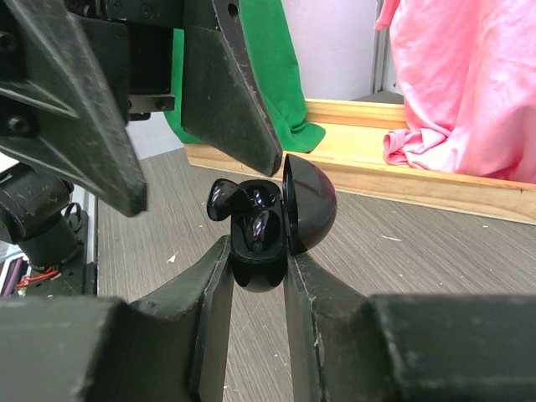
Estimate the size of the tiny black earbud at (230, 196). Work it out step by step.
Physical size ≈ 1.5 cm
Edges: (207, 204), (246, 191)
Size in pixels = sqrt((246 - 207)^2 + (204 - 191)^2) = 41 px
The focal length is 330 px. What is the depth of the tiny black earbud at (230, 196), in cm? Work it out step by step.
Distance from the camera = focal length * physical size / size in pixels = 330 * 1.5 / 41 = 12.1 cm
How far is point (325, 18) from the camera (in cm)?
72.9
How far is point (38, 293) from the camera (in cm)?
40.8
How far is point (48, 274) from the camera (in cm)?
42.5
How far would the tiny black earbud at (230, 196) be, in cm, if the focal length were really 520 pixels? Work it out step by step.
Distance from the camera = focal length * physical size / size in pixels = 520 * 1.5 / 41 = 19.0 cm
